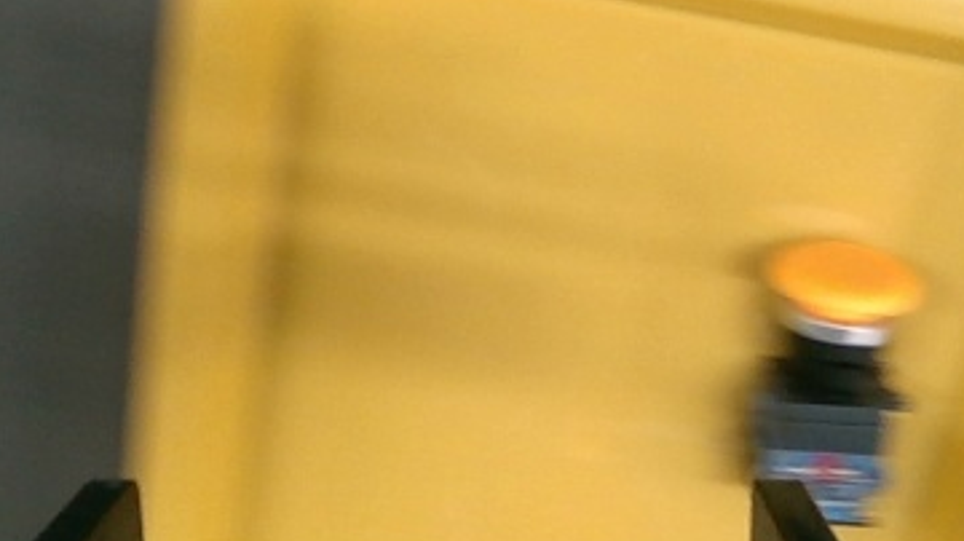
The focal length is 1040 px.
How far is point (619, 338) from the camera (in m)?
0.322
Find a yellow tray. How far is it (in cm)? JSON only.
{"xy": [491, 145], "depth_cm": 30.8}
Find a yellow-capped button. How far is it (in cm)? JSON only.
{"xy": [847, 282], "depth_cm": 28.5}
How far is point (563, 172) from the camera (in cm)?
30.8
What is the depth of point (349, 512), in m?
0.345
